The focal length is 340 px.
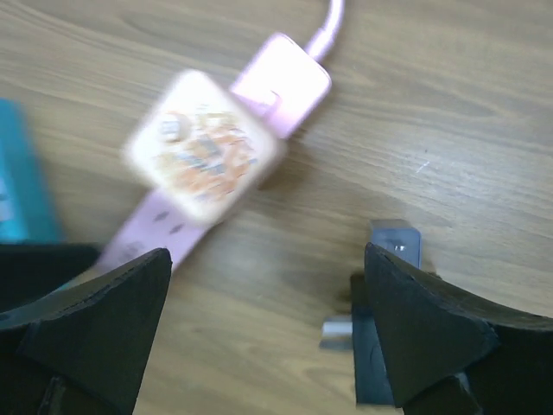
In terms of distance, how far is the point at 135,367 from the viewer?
11.6 cm

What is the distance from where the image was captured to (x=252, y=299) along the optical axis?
0.807 ft

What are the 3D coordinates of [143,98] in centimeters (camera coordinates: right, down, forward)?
(-9.6, -7.9, 24.1)

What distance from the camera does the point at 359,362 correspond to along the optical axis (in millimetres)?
179

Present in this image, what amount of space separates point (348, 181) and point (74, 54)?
0.217 meters

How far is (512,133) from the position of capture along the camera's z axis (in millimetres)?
206

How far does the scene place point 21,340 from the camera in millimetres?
65

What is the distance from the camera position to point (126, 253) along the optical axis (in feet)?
0.741

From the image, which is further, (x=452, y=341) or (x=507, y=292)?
(x=507, y=292)

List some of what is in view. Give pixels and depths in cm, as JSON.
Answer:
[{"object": "plug", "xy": [282, 83], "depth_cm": 19.6}, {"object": "black adapter", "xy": [370, 367], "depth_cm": 17.8}]

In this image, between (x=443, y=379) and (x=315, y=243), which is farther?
(x=315, y=243)

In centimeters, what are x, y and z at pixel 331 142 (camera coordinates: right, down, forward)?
(3.5, -4.4, 22.4)

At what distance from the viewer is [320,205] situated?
0.230m

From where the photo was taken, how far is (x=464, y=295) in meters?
0.090

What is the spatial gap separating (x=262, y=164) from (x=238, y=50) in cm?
11.9

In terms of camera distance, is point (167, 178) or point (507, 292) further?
point (507, 292)

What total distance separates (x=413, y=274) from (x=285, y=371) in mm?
176

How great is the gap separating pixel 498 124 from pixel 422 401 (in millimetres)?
183
